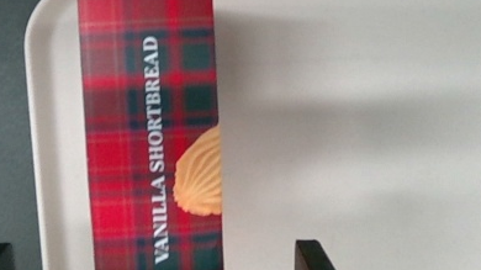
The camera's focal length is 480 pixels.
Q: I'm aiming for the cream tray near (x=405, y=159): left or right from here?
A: right
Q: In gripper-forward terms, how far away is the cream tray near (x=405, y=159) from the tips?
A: 8.5 cm
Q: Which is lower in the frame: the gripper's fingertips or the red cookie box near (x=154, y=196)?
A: the gripper's fingertips
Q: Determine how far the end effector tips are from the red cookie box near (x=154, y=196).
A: 3.7 cm
